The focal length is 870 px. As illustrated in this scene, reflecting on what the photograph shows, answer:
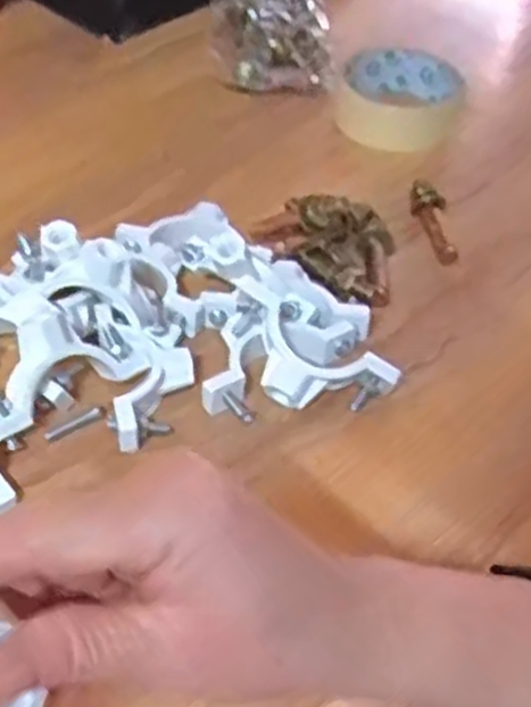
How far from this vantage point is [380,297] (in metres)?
0.495

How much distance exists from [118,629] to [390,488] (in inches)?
8.89

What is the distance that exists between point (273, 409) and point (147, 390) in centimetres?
6.3

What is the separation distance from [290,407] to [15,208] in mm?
221

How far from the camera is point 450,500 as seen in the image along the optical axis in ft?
1.346

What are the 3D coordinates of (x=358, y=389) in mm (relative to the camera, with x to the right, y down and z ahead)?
(46, 19, 444)

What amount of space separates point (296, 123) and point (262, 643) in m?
0.497

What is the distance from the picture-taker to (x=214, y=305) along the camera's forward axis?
47.1 centimetres

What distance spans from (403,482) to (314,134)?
324 millimetres

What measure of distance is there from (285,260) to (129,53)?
290 millimetres

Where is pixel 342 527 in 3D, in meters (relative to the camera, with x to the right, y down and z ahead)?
(0.035, 0.079, 0.389)

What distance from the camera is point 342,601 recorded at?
23.5cm

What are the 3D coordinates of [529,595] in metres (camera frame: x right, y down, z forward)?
(0.083, 0.076, 0.272)

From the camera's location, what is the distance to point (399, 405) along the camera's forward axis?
45.0 cm

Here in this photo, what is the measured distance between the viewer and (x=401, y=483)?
0.413 meters

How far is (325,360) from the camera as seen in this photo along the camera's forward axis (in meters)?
0.458

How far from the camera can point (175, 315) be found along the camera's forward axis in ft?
1.529

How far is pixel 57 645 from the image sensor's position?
197 millimetres
